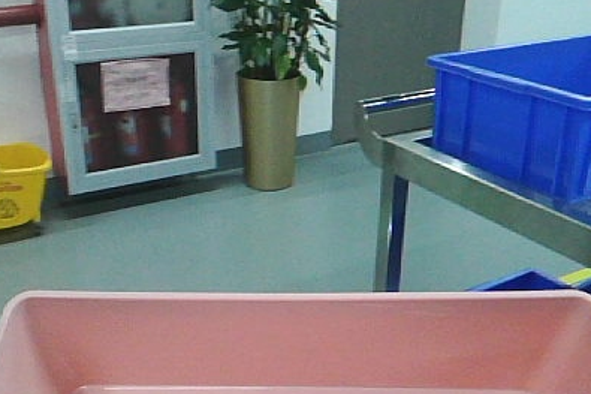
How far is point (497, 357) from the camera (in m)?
0.441
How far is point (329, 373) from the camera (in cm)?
46.1
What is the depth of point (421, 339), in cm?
42.7
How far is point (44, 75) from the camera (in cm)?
321.2
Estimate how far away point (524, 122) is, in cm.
122.3
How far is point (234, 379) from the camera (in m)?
0.470
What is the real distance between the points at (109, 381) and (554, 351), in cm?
27.5
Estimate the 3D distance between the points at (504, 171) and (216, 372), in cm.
92.7
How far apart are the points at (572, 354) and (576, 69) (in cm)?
129.3
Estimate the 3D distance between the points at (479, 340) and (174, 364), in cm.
18.5
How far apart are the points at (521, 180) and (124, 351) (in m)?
0.949
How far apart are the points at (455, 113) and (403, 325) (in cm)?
100.6
